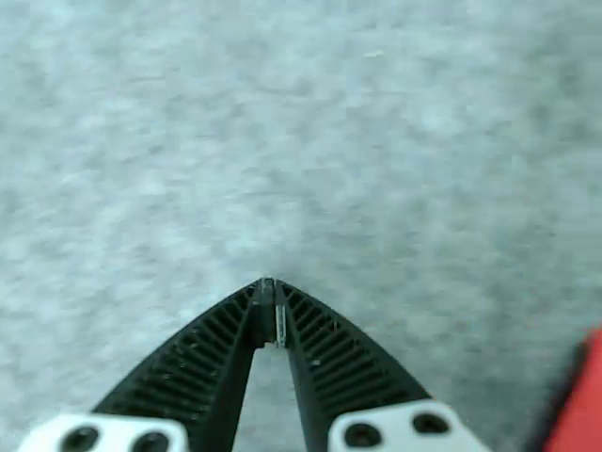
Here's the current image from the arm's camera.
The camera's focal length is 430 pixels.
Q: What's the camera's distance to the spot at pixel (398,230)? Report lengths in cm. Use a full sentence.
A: The range from the camera to the spot at pixel (398,230) is 13.4 centimeters.
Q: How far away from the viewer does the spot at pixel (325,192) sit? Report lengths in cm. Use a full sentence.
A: The spot at pixel (325,192) has a depth from the camera of 13.5 centimeters.
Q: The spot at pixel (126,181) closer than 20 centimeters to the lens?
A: Yes
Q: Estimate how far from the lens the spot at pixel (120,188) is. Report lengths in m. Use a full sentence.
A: The distance from the camera to the spot at pixel (120,188) is 0.139 meters.
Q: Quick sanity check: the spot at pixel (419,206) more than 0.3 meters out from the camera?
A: No
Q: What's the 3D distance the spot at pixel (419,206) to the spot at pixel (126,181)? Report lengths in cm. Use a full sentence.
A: The 3D distance between the spot at pixel (419,206) and the spot at pixel (126,181) comes to 9.3 centimeters.
